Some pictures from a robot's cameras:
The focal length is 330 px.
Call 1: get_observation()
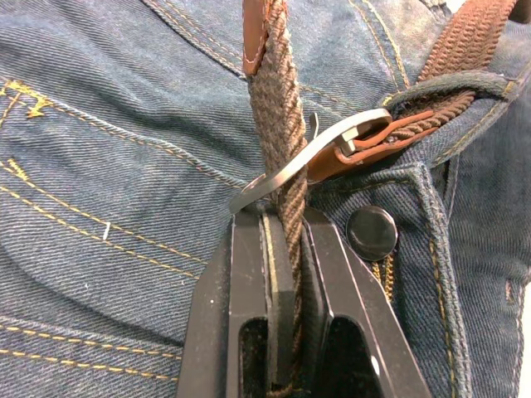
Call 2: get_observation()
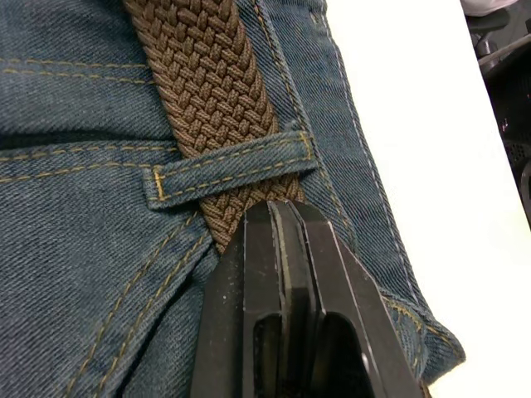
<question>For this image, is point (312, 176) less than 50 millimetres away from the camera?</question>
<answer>nope</answer>
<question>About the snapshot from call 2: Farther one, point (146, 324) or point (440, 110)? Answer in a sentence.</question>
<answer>Seen from the camera, of point (146, 324) and point (440, 110) the further one is point (440, 110).</answer>
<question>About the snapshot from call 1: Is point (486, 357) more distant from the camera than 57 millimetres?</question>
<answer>yep</answer>
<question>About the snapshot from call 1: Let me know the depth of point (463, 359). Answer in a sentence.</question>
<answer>Along the camera's viewing axis, point (463, 359) is 73 millimetres out.</answer>
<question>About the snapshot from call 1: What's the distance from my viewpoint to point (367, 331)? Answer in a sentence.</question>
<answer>As far as I can tell, point (367, 331) is 55 millimetres from the camera.</answer>
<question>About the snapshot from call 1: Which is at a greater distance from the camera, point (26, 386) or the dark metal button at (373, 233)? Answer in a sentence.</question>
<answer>Given point (26, 386) and the dark metal button at (373, 233), the farther one from the lens is the dark metal button at (373, 233).</answer>
